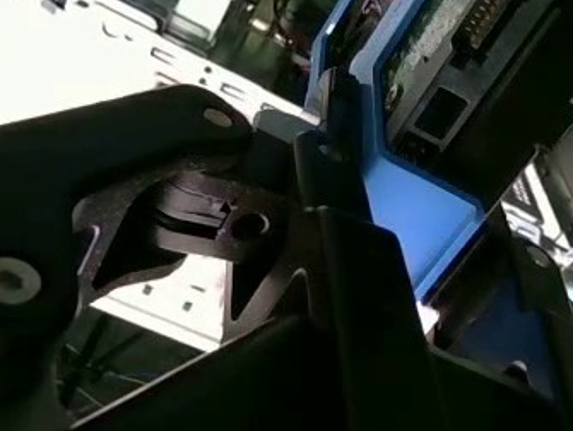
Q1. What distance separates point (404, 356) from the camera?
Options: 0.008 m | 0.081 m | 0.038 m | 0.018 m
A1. 0.081 m

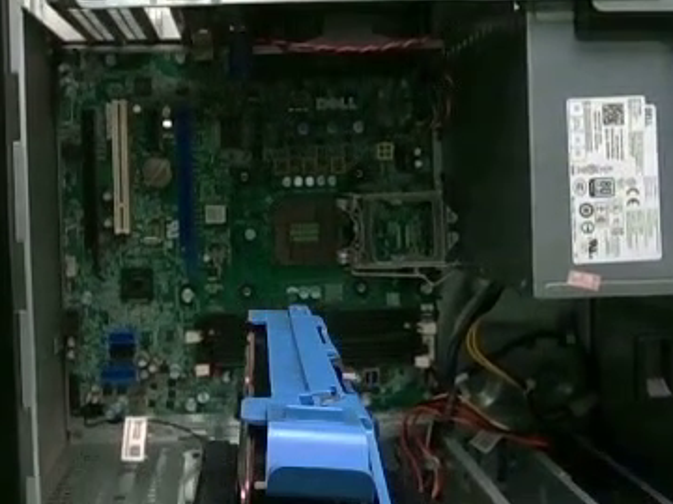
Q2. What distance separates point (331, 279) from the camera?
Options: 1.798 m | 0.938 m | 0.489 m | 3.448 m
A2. 0.489 m

